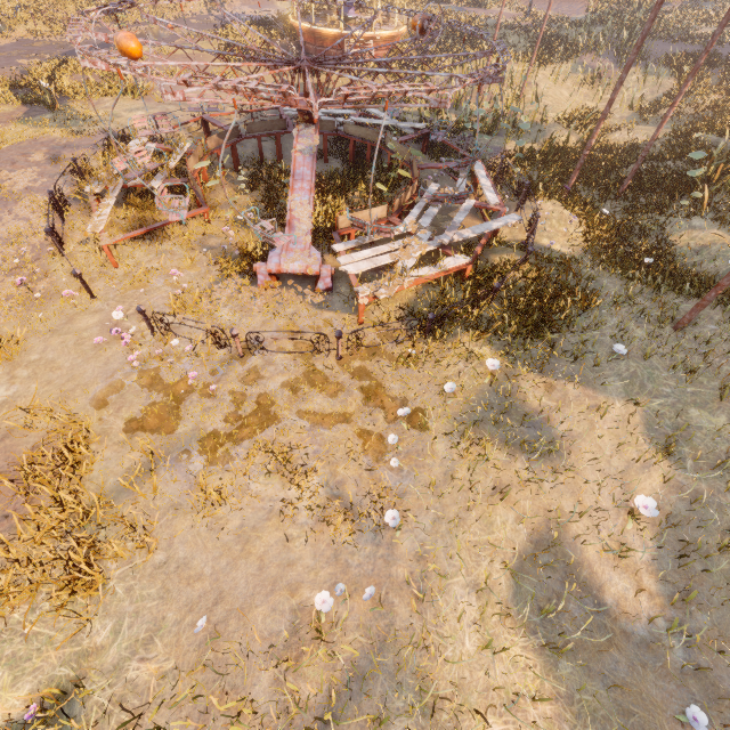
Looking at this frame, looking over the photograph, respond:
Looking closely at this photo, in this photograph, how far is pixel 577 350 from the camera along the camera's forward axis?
7586 millimetres

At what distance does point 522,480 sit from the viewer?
5793mm

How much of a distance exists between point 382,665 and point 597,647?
2846 mm

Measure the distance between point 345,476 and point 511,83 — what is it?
75.8ft

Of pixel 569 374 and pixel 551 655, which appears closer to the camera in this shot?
pixel 551 655

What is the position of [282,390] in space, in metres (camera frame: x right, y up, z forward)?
(-1.59, -0.49, 7.04)

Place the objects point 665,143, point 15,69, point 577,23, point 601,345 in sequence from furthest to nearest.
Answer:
point 577,23 → point 15,69 → point 665,143 → point 601,345

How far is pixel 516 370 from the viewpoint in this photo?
736cm

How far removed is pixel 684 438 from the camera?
6.40 meters

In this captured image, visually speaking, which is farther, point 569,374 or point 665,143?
point 665,143

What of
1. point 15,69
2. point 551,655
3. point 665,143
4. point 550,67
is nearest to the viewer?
point 551,655

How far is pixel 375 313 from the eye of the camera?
8539 millimetres

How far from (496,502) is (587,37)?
34.0 m

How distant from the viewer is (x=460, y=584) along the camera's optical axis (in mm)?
4953

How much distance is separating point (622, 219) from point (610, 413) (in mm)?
9223

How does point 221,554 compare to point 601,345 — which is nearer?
point 221,554

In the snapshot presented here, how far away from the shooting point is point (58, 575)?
16.9 ft

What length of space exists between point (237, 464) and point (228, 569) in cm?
145

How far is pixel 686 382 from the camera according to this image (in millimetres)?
7023

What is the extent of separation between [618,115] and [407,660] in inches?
1028

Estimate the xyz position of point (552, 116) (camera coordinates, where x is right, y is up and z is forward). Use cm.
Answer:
(929, 1229, 1808)

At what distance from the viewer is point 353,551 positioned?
5.57 m

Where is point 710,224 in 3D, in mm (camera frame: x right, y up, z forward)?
(10177, 4155, 10766)
